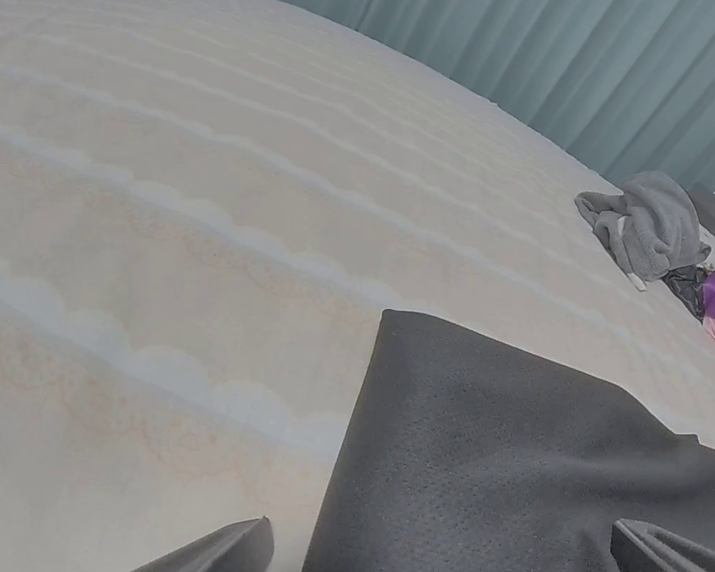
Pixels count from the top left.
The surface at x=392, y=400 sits twelve centimetres from the camera.
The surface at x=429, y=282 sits nineteen centimetres from the camera.
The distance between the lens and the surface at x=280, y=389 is twelve centimetres.
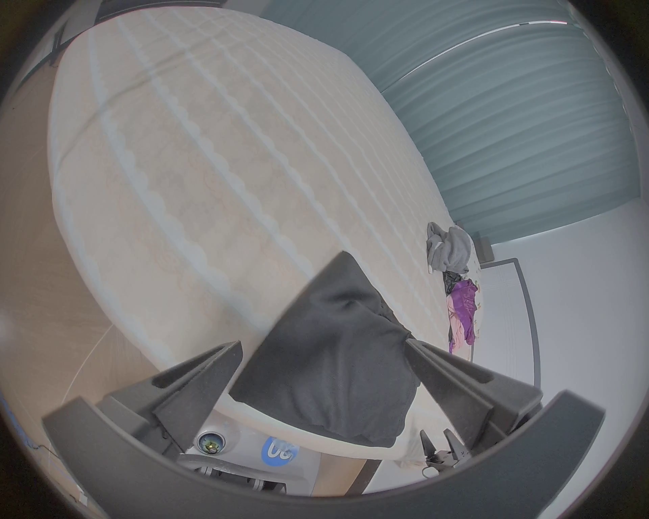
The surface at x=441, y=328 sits forty-eight centimetres from the camera.
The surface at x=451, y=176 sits one hundred nineteen centimetres from the camera.
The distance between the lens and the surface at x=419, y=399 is thirty-two centimetres.
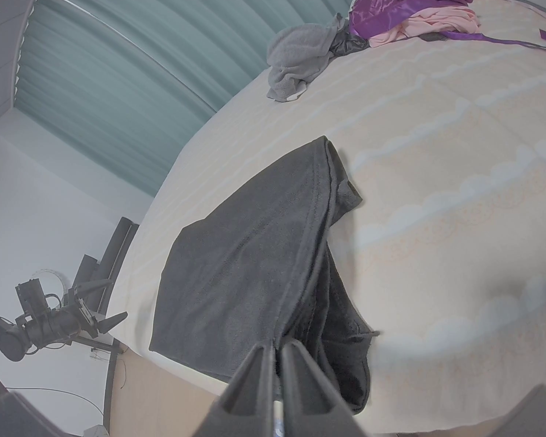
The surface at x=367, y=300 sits ten centimetres from the camera.
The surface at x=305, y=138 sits twenty-five centimetres from the camera.
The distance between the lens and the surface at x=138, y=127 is one hundred sixty-two centimetres.
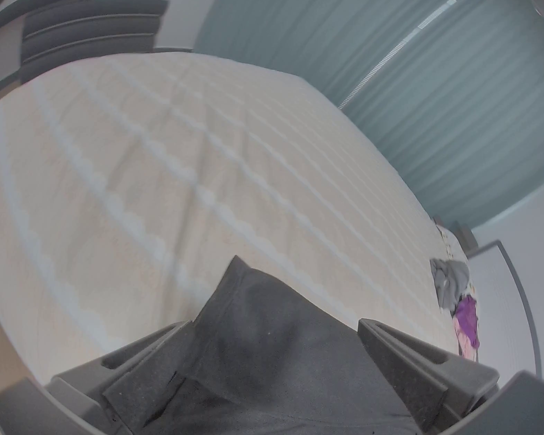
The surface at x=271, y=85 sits fifty-four centimetres from the camera.
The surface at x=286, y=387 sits ten centimetres from the camera.
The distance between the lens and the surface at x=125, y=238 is twelve centimetres.
